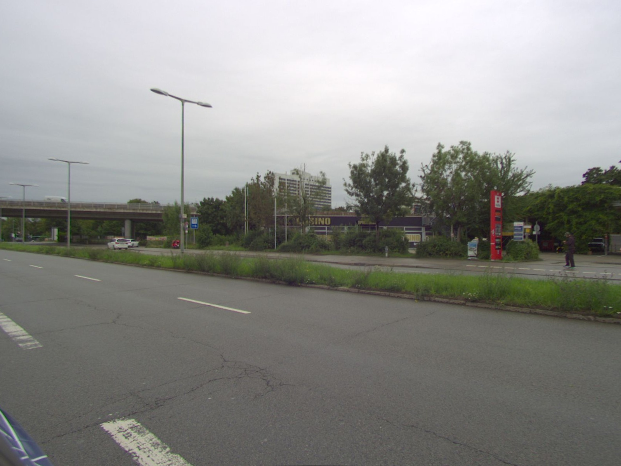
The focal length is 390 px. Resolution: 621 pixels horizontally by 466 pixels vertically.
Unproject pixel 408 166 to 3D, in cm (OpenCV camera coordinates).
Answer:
(835, -548, 3285)

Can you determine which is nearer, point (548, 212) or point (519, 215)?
point (519, 215)

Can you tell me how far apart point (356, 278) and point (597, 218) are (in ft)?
116

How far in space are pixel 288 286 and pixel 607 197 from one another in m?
35.5

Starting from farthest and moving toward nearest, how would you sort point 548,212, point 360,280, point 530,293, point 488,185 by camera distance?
point 548,212 > point 488,185 > point 360,280 > point 530,293

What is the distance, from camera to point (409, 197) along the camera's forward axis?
30305 millimetres

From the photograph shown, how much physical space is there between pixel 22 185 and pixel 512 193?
58.9 m

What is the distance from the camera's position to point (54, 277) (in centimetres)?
1392

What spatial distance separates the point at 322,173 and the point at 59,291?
30.7 meters

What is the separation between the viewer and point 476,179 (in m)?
25.6

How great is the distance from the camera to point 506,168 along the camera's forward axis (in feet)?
84.6

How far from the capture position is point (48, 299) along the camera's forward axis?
881 centimetres

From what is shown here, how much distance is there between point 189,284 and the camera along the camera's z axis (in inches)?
449

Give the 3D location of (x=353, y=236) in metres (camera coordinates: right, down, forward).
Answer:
(3.81, 0.32, 33.96)

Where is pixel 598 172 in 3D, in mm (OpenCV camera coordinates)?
(53027, -10842, 70676)

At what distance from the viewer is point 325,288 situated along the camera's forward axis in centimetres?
1011

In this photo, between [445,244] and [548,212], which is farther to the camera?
[548,212]

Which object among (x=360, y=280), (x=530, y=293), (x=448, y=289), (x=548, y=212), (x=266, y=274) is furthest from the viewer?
(x=548, y=212)

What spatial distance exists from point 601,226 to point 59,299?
133 ft

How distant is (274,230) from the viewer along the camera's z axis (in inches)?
1608

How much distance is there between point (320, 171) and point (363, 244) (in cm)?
908

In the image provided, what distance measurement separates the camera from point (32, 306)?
8030 mm
